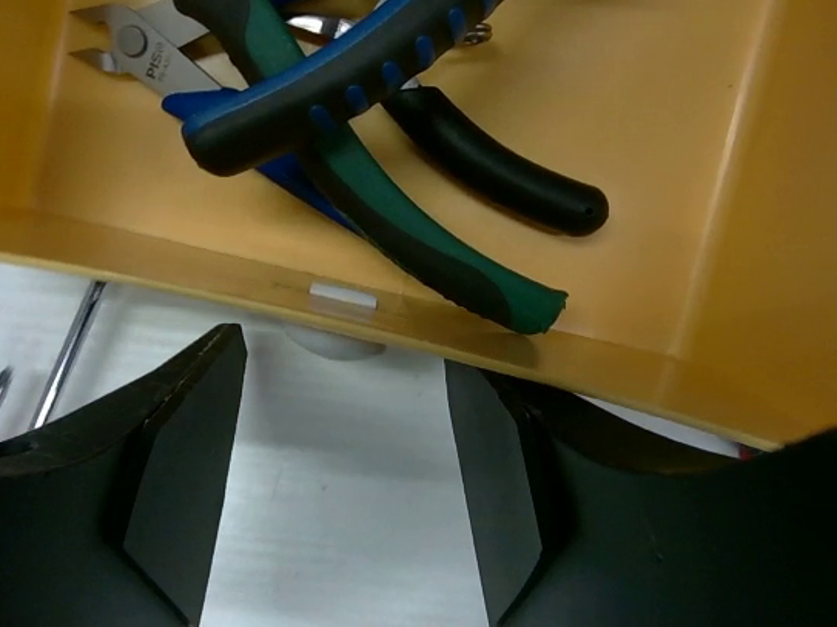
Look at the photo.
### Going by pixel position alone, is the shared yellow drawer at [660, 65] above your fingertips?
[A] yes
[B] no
[A] yes

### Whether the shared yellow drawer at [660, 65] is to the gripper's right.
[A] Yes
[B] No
[A] Yes

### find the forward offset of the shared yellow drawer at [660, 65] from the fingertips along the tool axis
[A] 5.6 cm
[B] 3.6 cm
[A] 5.6 cm

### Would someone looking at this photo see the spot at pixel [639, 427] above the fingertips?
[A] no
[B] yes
[A] no

